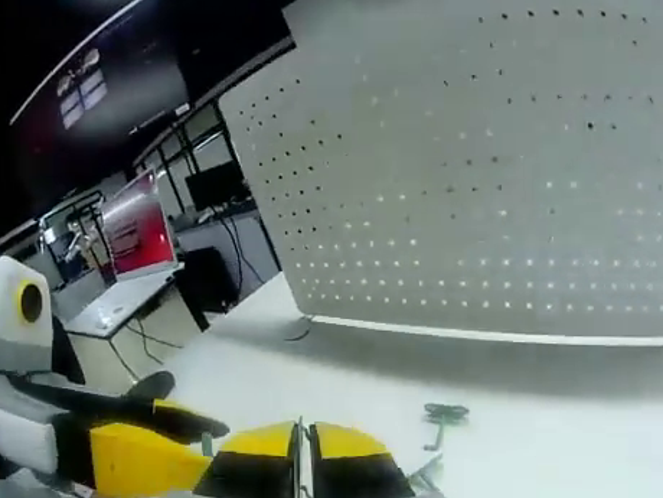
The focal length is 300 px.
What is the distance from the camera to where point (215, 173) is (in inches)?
109.29

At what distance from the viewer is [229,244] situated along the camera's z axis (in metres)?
2.443

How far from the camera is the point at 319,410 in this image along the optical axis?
30.1 cm

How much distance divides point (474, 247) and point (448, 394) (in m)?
0.152

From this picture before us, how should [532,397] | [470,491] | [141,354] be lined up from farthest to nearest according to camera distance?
[141,354]
[532,397]
[470,491]

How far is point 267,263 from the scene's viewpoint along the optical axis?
93.17 inches

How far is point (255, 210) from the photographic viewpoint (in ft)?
7.309

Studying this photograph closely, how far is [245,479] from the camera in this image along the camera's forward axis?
2.27 inches

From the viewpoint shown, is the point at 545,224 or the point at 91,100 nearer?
the point at 545,224

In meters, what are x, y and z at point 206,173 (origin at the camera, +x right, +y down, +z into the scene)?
(-1.187, -0.751, 2.725)

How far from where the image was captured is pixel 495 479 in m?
0.165

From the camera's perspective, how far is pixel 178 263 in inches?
24.73

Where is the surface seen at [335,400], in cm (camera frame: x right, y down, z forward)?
(0.7, 16.7, 31.0)

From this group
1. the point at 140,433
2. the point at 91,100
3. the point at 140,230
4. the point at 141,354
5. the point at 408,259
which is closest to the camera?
the point at 140,433

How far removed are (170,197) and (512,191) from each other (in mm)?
6039

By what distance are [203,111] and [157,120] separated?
468.4 centimetres

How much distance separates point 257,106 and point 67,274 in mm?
5036

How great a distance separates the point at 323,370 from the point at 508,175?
307 millimetres

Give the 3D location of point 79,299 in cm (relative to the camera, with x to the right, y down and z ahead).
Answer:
(-361.8, 64.3, 325.9)

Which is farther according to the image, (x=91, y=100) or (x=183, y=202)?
(x=183, y=202)

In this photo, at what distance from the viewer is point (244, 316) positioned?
573 millimetres

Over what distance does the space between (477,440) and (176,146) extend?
230.82 inches
